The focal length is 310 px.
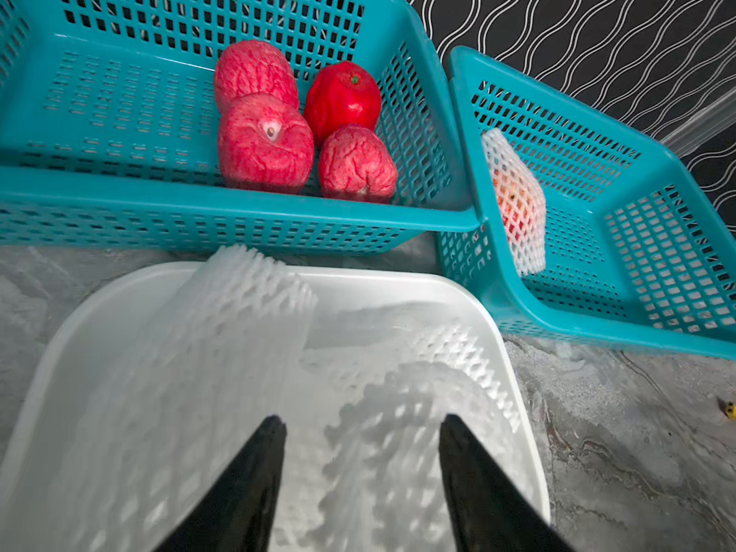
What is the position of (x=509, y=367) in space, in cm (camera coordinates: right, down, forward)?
(9.4, 5.6, 20.9)

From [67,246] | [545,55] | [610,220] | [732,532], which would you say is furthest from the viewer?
[610,220]

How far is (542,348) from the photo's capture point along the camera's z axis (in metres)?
0.32

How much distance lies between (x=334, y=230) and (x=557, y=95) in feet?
0.96

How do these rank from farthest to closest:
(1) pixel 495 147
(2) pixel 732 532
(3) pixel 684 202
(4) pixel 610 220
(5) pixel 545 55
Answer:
(4) pixel 610 220, (5) pixel 545 55, (3) pixel 684 202, (2) pixel 732 532, (1) pixel 495 147

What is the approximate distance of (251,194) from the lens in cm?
14.7

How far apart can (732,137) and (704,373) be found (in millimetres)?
439

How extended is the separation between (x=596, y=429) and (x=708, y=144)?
625 mm

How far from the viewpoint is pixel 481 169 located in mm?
212

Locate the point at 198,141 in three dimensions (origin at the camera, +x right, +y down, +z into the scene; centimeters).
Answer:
(-14.8, -11.0, 26.4)

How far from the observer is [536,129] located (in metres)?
0.35

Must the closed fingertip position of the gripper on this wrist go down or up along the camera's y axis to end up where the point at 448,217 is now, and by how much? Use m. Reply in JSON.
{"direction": "up", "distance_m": 0.080}

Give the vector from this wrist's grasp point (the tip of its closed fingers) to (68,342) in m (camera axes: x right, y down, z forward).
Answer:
(-0.127, -0.019, 0.035)

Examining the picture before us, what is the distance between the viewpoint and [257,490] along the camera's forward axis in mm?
79

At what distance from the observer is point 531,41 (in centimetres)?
38.8

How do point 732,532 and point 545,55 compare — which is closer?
point 732,532

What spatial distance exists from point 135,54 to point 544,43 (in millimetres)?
474

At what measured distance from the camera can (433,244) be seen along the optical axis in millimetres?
316

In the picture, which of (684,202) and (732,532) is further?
(684,202)

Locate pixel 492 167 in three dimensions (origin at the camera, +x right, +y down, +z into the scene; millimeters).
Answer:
(114, -94, 279)

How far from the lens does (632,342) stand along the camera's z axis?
7.79 inches

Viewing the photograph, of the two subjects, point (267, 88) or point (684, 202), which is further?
point (684, 202)

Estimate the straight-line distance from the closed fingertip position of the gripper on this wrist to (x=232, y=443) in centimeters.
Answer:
4.8

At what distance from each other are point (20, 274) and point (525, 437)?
0.32 meters

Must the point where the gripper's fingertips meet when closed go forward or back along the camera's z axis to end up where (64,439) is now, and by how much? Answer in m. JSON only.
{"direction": "forward", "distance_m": 0.032}

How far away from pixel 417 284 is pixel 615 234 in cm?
37.8

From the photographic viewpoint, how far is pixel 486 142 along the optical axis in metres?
0.28
